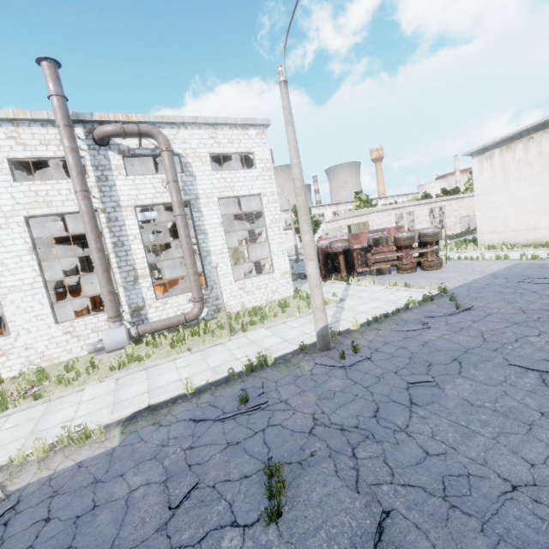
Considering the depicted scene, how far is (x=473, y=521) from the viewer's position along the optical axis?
3.56 m

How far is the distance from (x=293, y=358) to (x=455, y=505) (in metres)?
5.65

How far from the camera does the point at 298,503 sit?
419 centimetres

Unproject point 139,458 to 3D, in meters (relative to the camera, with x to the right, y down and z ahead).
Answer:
(-2.84, 3.87, 5.78)

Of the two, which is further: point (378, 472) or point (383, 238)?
point (383, 238)

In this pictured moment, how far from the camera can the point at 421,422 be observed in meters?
5.39

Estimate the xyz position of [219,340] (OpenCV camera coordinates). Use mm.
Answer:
(-2362, 2838, 11719)

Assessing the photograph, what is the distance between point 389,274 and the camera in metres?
19.7

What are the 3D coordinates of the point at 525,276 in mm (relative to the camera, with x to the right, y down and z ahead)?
(12268, 105, 13422)

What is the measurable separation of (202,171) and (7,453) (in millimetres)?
13906

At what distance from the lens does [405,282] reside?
49.9 feet

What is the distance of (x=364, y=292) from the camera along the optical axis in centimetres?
1591

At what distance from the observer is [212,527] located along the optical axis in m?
4.07

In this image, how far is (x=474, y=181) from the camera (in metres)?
23.0

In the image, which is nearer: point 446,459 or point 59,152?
point 446,459

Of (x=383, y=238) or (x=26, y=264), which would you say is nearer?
(x=26, y=264)

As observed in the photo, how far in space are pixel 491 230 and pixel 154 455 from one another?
90.5 ft

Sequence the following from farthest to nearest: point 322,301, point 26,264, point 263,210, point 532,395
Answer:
point 263,210 → point 26,264 → point 322,301 → point 532,395

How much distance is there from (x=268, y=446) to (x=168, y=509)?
1940mm

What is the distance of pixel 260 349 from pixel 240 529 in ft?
21.2

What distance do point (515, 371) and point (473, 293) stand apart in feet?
23.0

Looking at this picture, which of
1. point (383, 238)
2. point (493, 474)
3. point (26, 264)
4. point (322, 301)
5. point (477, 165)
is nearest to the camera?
point (493, 474)

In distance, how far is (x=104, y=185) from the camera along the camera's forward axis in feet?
44.8
